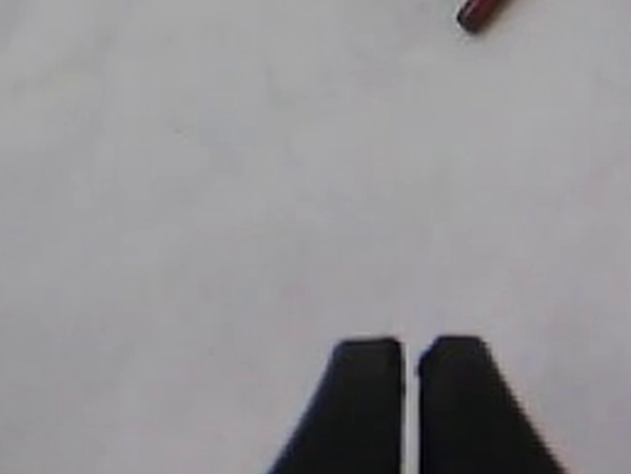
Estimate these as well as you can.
Question: Give me the depth of the spot at pixel column 443, row 13.
Answer: approx. 16.3 inches

Question: What depth would a depth sensor at the camera report for the spot at pixel column 262, row 250?
Answer: approx. 16.1 inches

Question: How far does the spot at pixel column 348, row 250 lie from the point of view of this shot?
Answer: approx. 15.6 inches

Question: Is the spot at pixel column 544, row 353 or is the spot at pixel column 20, row 377 the farther one from the camera?
Answer: the spot at pixel column 20, row 377

Question: Depth of the spot at pixel column 150, row 169 from the viewer?
Answer: approx. 17.2 inches

Question: The spot at pixel column 346, row 140: more than 7.2 inches from the lens or not? True or false?
Answer: true

